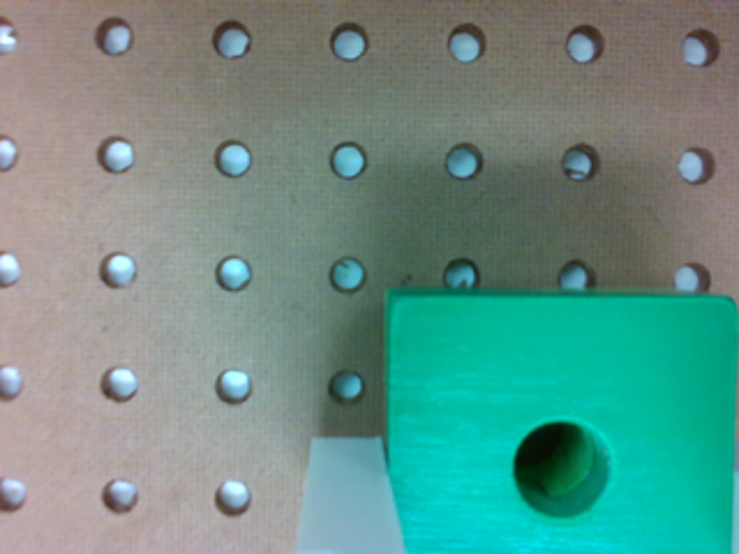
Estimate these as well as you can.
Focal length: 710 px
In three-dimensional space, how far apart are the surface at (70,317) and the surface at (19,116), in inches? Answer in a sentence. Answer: A straight line from the surface at (70,317) to the surface at (19,116) would be 1.8 in long.
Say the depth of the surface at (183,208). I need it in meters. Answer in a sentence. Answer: From the viewpoint of this photo, the surface at (183,208) is 0.155 m away.
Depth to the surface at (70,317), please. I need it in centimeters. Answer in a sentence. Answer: From the lens, the surface at (70,317) is about 15.7 cm away.
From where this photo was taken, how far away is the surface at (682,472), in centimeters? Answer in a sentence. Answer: In camera coordinates, the surface at (682,472) has a depth of 12.6 cm.
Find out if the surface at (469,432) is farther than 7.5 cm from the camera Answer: Yes.
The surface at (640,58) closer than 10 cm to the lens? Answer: No.
